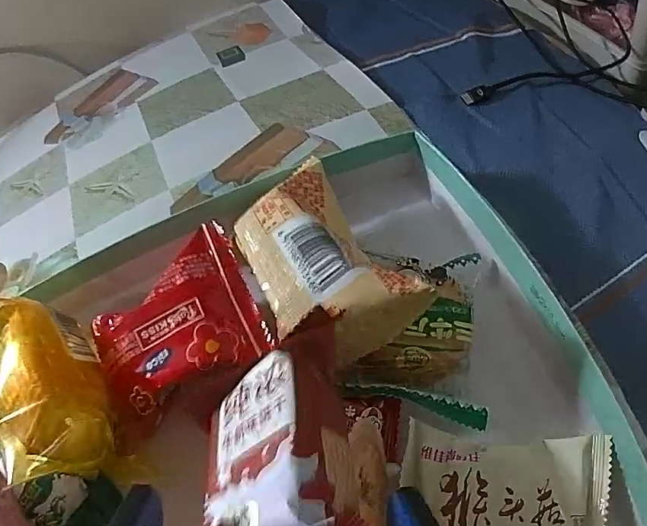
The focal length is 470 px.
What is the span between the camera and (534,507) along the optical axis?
13.9 cm

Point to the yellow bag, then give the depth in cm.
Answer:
[47, 381], 14.4 cm

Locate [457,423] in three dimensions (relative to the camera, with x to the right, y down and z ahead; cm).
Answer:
(5.3, 6.0, 17.0)

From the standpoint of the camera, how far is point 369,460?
0.15 m

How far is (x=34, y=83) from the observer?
363 mm

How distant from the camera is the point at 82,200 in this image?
28.5 cm

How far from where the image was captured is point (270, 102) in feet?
1.02

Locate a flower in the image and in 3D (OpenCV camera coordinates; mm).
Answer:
(206, 347), at (-42, 30, 163)

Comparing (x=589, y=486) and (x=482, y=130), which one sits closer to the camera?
(x=589, y=486)

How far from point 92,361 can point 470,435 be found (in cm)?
15.4

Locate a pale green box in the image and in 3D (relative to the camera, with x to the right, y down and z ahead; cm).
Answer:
(558, 337), at (9.9, 2.6, 17.8)

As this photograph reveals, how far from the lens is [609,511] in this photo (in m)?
0.14

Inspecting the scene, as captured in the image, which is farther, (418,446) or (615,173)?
(615,173)

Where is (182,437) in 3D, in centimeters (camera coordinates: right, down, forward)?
(-6.0, 7.3, 18.3)

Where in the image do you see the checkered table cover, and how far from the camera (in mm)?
[140,154], 302 mm

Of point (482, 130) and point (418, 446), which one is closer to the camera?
point (418, 446)

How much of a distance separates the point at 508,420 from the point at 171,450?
0.14 m

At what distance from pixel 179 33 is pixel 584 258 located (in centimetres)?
36.8

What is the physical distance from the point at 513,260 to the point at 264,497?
0.484 ft

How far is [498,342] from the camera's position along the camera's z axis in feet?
0.64

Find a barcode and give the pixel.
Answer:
[315,260]

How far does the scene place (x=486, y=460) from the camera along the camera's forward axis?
15.1 cm
